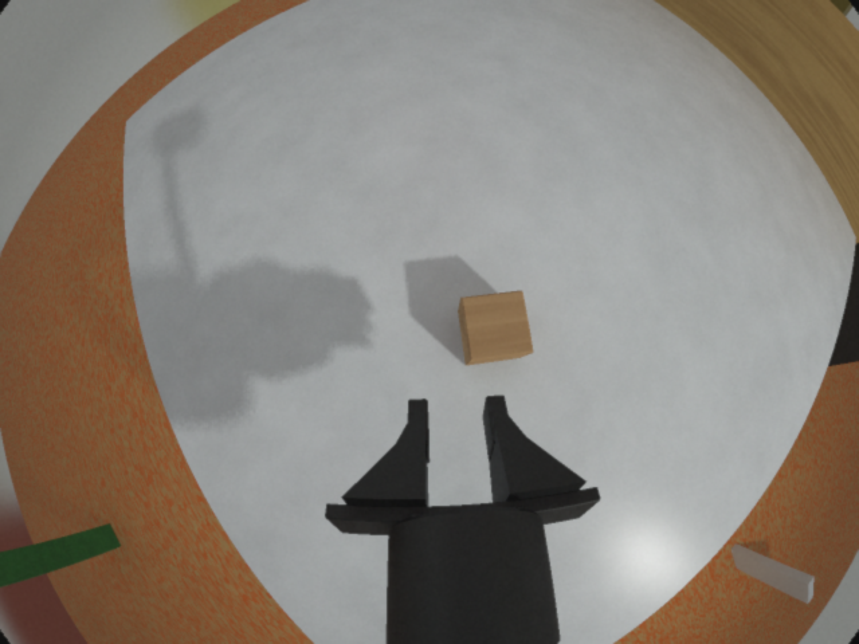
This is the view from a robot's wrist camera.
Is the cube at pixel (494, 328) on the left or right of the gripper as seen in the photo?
right
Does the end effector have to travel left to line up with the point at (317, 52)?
yep
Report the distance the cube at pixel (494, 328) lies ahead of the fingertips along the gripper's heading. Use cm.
5.7
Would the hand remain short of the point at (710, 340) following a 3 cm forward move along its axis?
yep
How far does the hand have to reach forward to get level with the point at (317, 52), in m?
0.377
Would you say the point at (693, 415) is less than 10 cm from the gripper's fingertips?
nope
